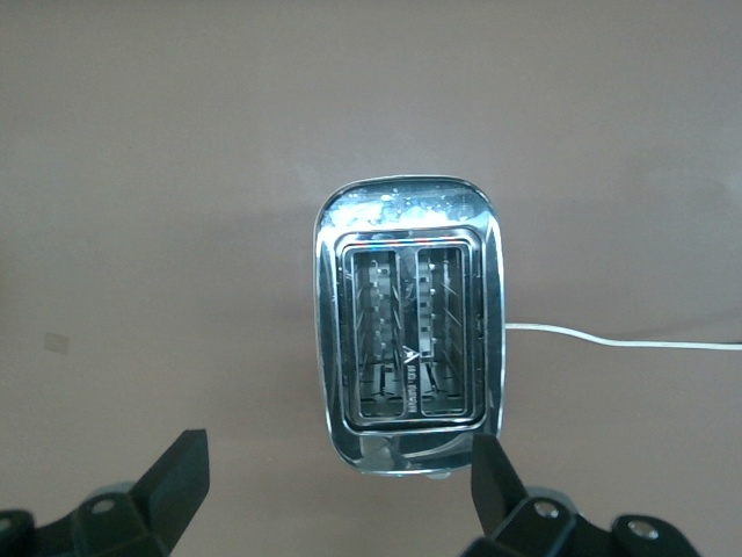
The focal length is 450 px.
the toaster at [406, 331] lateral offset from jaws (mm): 39 right
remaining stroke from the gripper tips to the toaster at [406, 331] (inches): 8
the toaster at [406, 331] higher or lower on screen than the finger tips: higher
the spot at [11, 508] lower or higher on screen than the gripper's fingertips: lower
